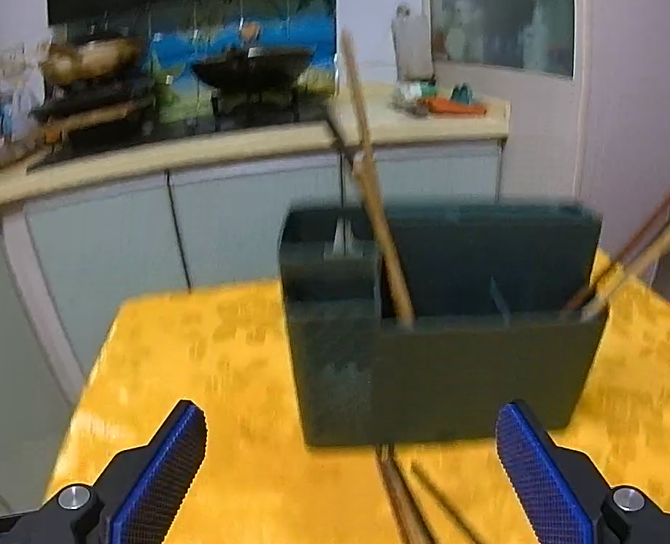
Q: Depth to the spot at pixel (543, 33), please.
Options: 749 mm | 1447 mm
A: 749 mm
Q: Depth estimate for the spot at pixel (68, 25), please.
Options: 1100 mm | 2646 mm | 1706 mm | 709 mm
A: 1100 mm
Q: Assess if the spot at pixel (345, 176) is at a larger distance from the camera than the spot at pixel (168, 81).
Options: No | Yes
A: No
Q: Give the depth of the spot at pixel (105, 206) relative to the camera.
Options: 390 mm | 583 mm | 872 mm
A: 872 mm
